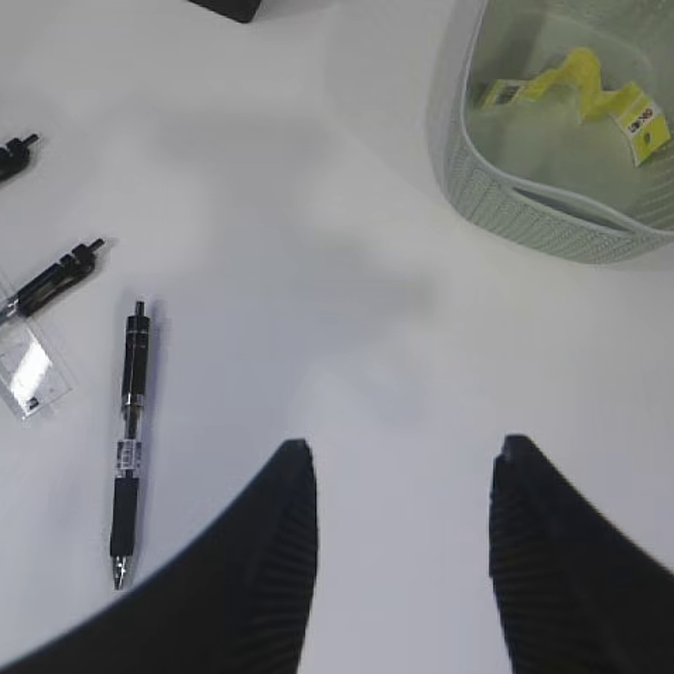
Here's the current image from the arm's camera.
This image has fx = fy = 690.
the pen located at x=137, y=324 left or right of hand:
left
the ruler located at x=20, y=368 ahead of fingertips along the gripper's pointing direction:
0.23m
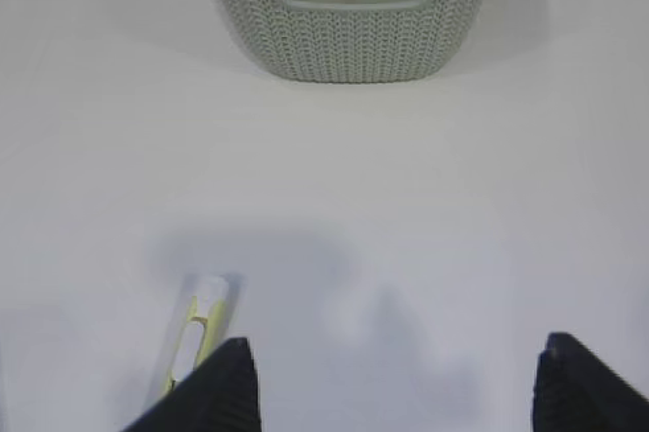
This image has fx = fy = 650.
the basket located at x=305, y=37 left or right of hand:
left
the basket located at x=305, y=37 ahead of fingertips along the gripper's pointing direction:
0.25m
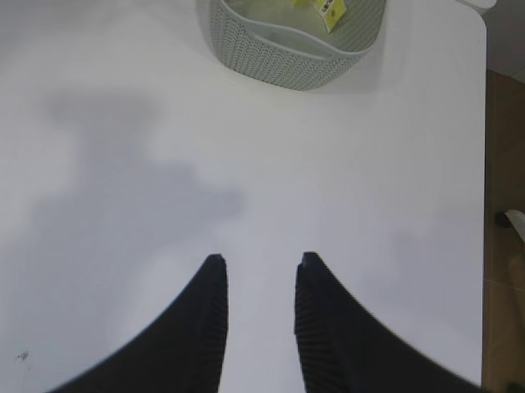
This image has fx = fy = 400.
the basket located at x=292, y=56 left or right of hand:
right
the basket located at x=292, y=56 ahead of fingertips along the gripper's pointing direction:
0.25m
